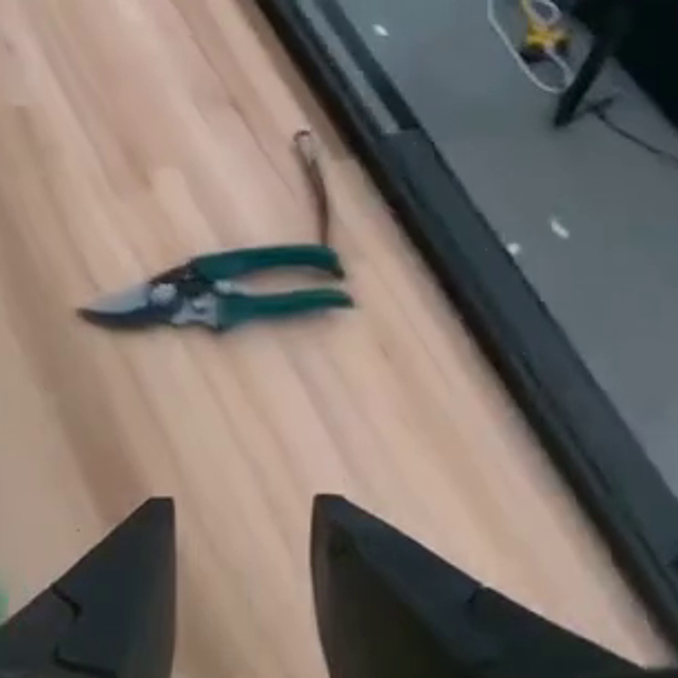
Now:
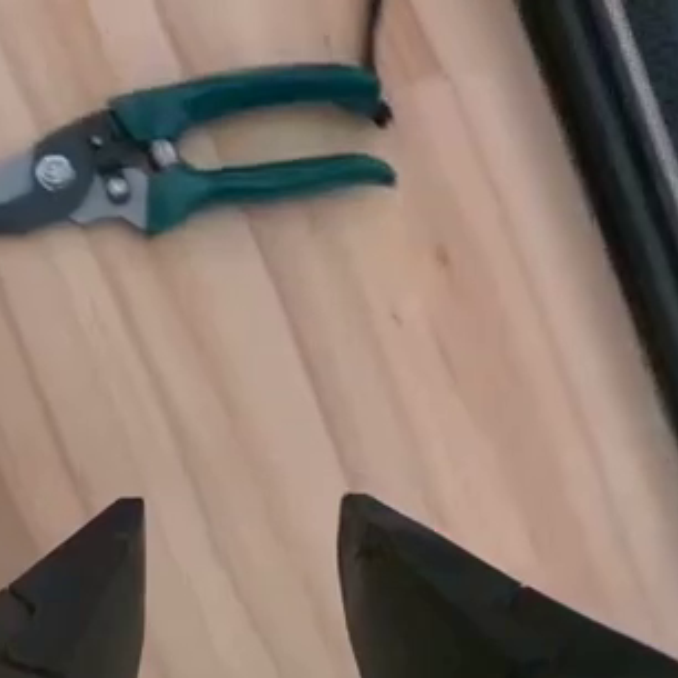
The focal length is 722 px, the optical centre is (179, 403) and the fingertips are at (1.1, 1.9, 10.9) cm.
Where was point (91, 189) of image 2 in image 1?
[183, 305]
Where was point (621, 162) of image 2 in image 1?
[481, 311]
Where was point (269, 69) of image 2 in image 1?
[274, 246]
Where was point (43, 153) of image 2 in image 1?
[153, 284]
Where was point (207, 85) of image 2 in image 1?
[242, 253]
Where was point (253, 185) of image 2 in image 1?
[277, 303]
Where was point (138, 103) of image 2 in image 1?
[206, 259]
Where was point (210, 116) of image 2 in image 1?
[245, 269]
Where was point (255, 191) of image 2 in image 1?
[278, 308]
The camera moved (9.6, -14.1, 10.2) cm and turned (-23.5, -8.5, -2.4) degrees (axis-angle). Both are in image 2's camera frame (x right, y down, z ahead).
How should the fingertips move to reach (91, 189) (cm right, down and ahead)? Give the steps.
Same point in image 1: (183, 305)
Lens distortion: small
Without the rotation = (183, 305) rotated by (23.5, 8.5, 2.4) degrees = (314, -36)
Disparity in y = -36 − 189 = -225 px
Pixels from centre = -36 − 403 = -439 px
Depth = (focal length × move down − pixels from centre × move ahead) / disparity = (722 × (-14.1) − (-439) × 10.2) / (-225) = (-10180.2 − (-4477.8)) / (-225) = -5702.4 / (-225) = 25.3 cm
Right of the camera = (x − centre x) × depth / focal length = (91 − 179) × 25.3 / 722 = -3.1 cm
Down from the camera = (y − centre y) × depth / focal length = (189 − 403) × 25.3 / 722 = -7.5 cm
From the fingertips = (right, down, depth) − fingertips = (-3.1, -7.5, 25.3) − (1.1, 1.9, 10.9) = (-4.2, -9.4, 14.4) cm
Between the fingers? no
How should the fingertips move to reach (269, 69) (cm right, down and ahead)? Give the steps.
Same point in image 1: (274, 246)
Lens distortion: small
Without the rotation = (274, 246) rotated by (23.5, 8.5, 2.4) degrees = (435, -123)
Disparity in y = -123 − 69 = -192 px
Pixels from centre = -123 − 403 = -526 px
Depth = (focal length × move down − pixels from centre × move ahead) / disparity = (722 × (-14.1) − (-526) × 10.2) / (-192) = (-10180.2 − (-5365.2)) / (-192) = -4815 / (-192) = 25.1 cm
Right of the camera ≈ 3.2 cm
Down from the camera ≈ -11.8 cm
From the fingertips = (right, down, depth) − fingertips = (3.2, -11.8, 25.1) − (1.1, 1.9, 10.9) = (2.1, -13.7, 14.2) cm
Between the fingers? no
